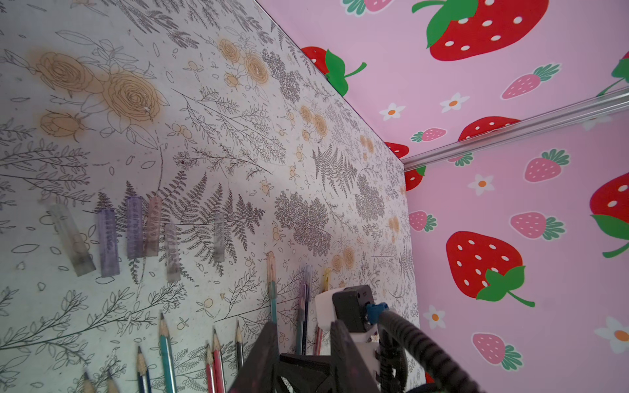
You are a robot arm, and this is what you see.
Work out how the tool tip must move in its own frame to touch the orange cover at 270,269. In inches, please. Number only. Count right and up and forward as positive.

[-1.7, -3.9, 5.6]

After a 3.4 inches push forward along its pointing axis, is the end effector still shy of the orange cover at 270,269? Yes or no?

yes

